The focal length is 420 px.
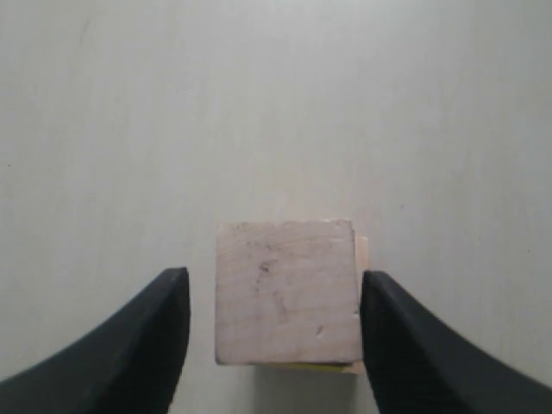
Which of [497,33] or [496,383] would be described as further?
[497,33]

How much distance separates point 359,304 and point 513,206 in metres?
0.28

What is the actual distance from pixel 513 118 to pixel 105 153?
0.37m

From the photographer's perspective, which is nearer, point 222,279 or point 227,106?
point 222,279

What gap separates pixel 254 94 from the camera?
0.41 metres

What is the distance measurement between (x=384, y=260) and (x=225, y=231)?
0.24 meters

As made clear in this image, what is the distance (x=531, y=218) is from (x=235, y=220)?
0.24 meters

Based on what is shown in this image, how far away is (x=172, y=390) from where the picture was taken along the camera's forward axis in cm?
10.4

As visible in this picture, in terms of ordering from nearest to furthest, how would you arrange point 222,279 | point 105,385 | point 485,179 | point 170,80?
point 105,385, point 222,279, point 485,179, point 170,80

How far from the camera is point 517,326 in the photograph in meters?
0.32

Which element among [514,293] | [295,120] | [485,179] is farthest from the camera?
[295,120]

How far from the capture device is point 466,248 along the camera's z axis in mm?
340

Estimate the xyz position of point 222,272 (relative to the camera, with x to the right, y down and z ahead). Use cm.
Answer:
(-1.5, 2.4, 12.3)

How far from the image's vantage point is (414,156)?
0.37 metres

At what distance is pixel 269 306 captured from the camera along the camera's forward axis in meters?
0.12

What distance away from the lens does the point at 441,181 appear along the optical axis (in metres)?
0.36

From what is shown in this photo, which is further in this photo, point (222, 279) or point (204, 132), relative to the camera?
point (204, 132)

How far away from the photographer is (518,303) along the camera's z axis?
324 mm

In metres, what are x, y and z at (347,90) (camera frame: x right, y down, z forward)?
(0.068, -0.091, 0.395)

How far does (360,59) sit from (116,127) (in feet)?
0.79

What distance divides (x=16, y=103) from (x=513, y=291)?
482mm

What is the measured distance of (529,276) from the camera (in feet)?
1.08

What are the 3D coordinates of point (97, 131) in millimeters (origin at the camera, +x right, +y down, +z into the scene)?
(-170, -54, 411)
